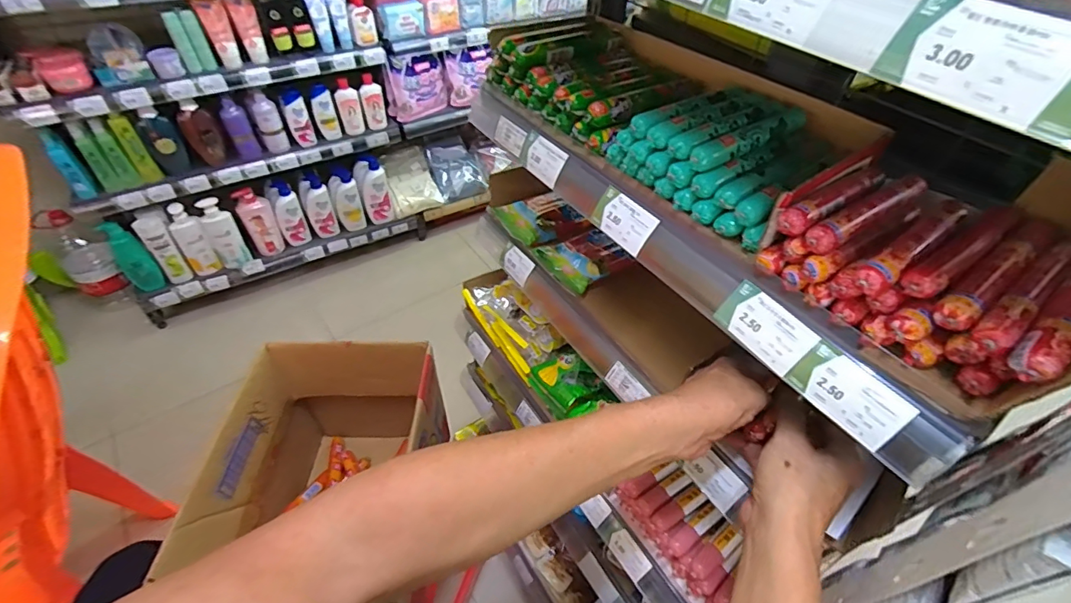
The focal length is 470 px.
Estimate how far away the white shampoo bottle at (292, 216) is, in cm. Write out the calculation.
Endpoints: (276, 179), (300, 245)
True size ≈ 21.6 cm
Size in pixels = √((300 − 276)² + (245 − 179)²) = 70 px
Distance from the camera = focal length × true size / size in pixels = 470 × 21.6 / 70 = 145.0 cm
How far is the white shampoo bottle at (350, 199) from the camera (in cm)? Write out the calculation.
Endpoints: (337, 168), (356, 231)
True size ≈ 22.3 cm
Size in pixels = √((356 − 337)² + (231 − 168)²) = 66 px
Distance from the camera = focal length × true size / size in pixels = 470 × 22.3 / 66 = 158.8 cm
